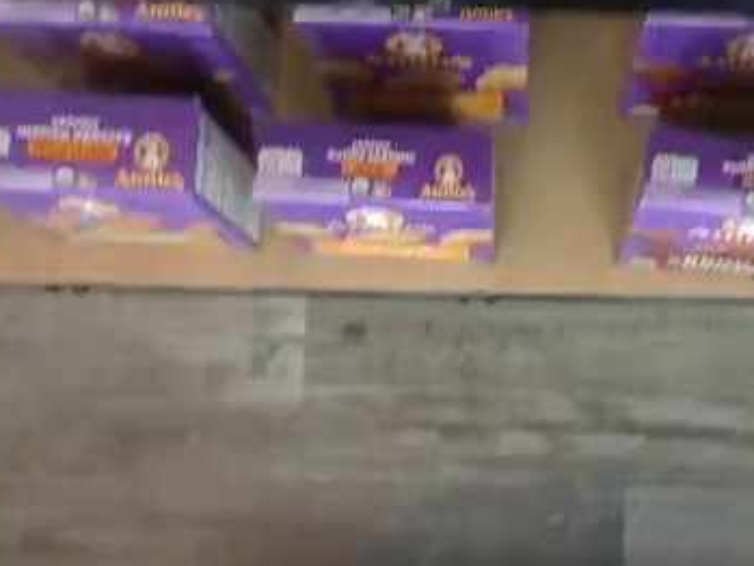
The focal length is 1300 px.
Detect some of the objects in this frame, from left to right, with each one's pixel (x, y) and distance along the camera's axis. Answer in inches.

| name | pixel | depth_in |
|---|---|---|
| purple snack box | [338, 189] | 29.3 |
| purple snack box | [377, 63] | 33.0 |

